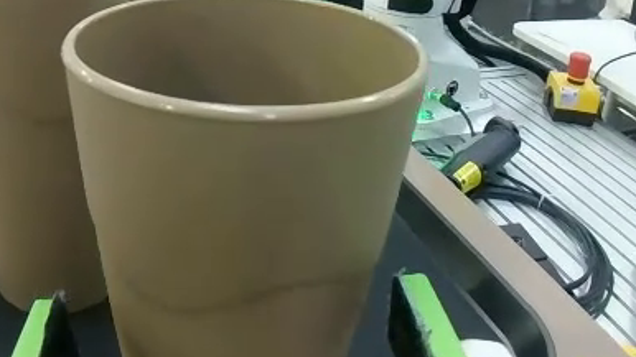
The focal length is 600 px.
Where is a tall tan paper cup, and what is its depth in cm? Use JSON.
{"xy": [246, 120], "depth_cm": 10.4}
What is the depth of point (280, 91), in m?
0.18
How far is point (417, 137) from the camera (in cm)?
72.9
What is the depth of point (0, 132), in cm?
21.1
